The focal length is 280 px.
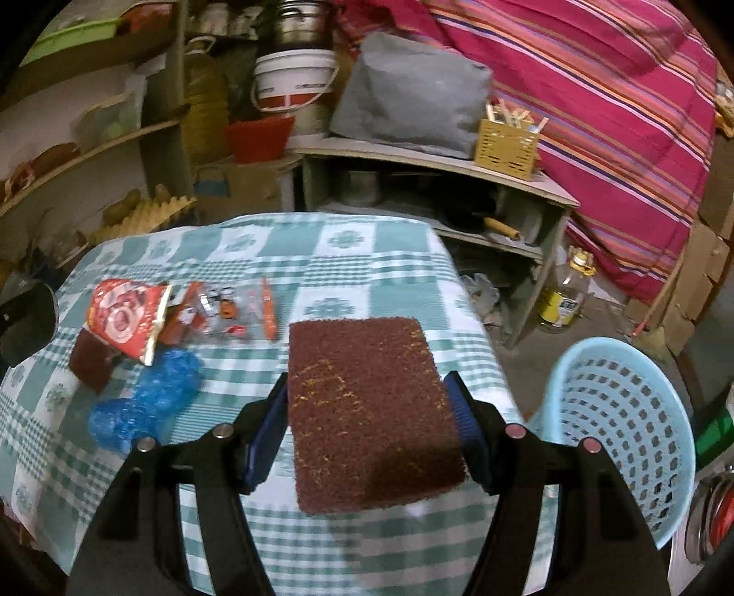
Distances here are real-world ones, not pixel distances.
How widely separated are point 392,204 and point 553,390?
793mm

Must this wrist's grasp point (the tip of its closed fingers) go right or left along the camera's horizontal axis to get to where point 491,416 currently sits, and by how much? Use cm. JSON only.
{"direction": "right", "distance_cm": 4.0}

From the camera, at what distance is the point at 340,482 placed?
0.077 metres

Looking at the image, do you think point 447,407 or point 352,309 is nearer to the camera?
point 447,407

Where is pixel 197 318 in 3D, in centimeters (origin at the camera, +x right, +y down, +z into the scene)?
(-15.9, 1.7, 22.8)

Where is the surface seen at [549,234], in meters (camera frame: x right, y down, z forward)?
(0.511, -0.187, 0.660)

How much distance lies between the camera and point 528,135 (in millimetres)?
531

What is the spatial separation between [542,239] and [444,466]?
813 millimetres

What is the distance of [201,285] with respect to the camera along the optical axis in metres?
0.263

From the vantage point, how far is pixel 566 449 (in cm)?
6.3

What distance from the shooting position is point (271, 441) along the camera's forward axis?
0.081 m

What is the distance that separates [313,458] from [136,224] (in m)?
0.858

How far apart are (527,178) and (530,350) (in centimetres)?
61.9

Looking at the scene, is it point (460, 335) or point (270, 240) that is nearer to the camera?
point (460, 335)

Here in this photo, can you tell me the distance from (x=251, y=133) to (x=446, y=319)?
73.7cm

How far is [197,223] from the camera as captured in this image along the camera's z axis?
78.4 centimetres

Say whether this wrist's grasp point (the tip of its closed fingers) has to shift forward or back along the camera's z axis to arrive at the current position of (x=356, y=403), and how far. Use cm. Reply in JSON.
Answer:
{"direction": "back", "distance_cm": 3.1}

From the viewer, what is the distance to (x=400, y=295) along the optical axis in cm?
31.2

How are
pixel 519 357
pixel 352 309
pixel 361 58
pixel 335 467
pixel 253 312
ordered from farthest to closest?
pixel 519 357
pixel 361 58
pixel 352 309
pixel 253 312
pixel 335 467

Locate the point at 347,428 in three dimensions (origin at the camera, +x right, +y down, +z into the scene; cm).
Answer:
(-0.7, 4.4, 9.1)

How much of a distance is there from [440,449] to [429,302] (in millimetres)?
225

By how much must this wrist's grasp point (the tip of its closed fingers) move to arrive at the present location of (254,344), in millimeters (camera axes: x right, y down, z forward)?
(-110, 5, 123)

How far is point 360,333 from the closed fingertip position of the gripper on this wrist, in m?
0.023

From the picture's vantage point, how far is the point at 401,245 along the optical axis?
0.397 meters

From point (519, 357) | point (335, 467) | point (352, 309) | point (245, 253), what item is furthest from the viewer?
point (519, 357)

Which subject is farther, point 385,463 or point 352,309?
point 352,309

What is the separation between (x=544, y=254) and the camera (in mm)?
695
